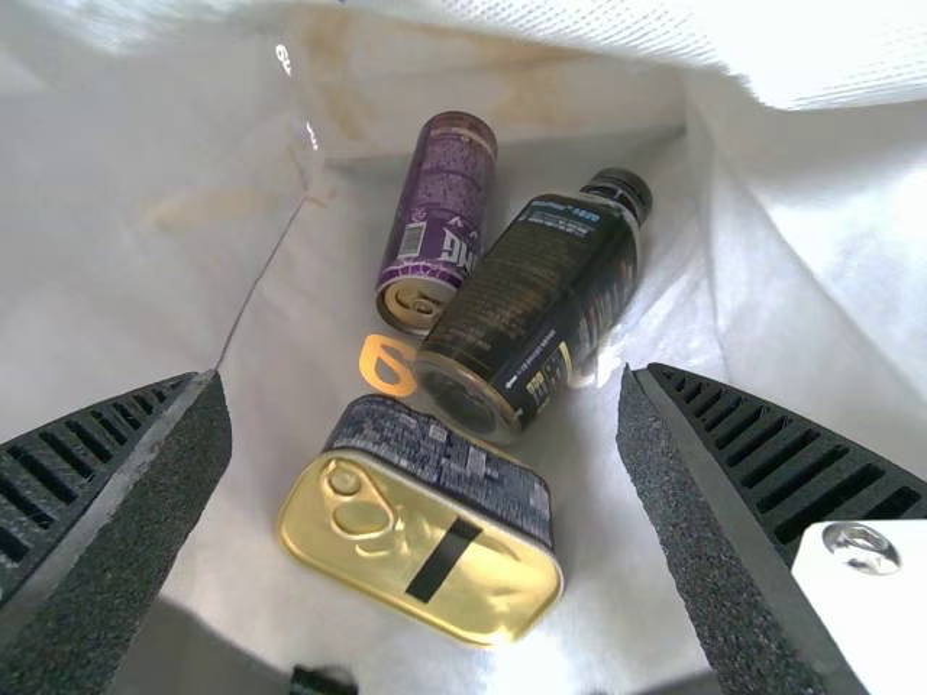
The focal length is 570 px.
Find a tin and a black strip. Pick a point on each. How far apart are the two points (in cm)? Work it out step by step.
Tin: at (426, 520), depth ≈ 19.5 cm
Black strip: at (426, 582), depth ≈ 20.4 cm
Difference in the image plane ≈ 2.6 cm
Depth difference = 20.4 - 19.5 = 0.9 cm
Straight-line distance = √(difference in the image plane² + depth difference²) = √(2.6² + 0.9²) = 2.8 cm
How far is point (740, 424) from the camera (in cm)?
9.0
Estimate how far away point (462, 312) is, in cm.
26.6
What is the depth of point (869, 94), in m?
0.107
